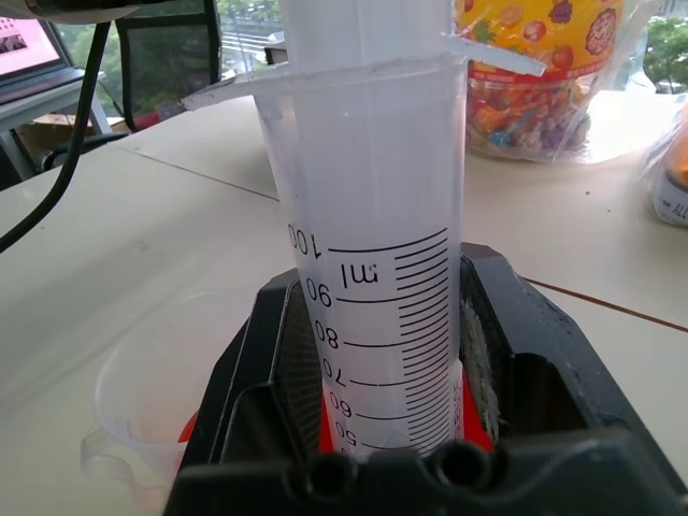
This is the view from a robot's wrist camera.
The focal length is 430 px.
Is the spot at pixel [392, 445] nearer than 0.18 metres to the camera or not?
Yes.
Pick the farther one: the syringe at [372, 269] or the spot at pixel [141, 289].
The spot at pixel [141, 289].
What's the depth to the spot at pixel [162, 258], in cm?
Approximately 33.1 centimetres.
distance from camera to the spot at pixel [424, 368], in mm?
Approximately 84 millimetres.
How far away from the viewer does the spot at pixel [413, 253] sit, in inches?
Approximately 2.8 inches.
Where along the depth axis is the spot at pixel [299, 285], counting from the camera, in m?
Approximately 0.085 metres.
